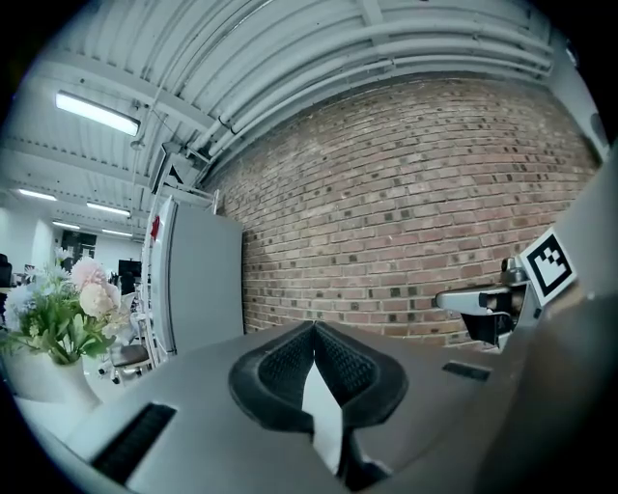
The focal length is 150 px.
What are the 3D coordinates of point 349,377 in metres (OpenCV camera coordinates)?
(0.022, 0.075, 0.068)

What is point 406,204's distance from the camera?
60.8cm

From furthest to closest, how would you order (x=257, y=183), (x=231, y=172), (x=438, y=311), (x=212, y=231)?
(x=231, y=172)
(x=257, y=183)
(x=212, y=231)
(x=438, y=311)

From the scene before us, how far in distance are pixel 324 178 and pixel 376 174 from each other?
0.302 meters

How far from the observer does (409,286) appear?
0.565 metres

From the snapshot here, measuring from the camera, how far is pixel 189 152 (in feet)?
4.357

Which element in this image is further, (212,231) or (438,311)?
(212,231)

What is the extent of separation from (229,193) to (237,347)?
5.608 ft

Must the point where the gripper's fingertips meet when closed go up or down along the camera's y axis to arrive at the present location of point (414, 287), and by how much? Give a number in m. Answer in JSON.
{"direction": "down", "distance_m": 0.115}

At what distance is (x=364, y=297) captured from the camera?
65.6 centimetres

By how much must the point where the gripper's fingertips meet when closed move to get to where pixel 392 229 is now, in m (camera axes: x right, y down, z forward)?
(0.368, -0.145, 0.521)

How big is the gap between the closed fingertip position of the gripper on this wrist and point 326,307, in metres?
0.683

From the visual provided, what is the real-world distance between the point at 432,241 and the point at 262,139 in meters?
1.686

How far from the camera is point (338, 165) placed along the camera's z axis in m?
0.805

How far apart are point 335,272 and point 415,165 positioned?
0.695 meters

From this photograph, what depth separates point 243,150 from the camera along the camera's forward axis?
1.425 metres

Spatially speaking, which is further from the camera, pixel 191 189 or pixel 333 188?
pixel 191 189

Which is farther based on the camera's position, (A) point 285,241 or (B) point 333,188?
(A) point 285,241

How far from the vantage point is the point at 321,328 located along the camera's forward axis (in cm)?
9.8

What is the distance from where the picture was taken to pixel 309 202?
87.2 centimetres

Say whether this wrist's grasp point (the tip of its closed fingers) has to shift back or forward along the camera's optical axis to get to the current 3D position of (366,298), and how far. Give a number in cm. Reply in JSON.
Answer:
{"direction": "forward", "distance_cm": 54.1}

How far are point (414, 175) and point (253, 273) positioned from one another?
1.182m

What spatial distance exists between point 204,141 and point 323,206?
161.4 centimetres

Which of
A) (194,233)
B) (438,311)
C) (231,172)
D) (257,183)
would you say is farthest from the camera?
(231,172)

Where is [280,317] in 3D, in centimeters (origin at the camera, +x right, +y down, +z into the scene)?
(-20.0, 44.4, 87.6)

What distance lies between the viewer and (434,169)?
1.790ft

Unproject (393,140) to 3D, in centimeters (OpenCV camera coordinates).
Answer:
(46.1, -61.4, 65.4)
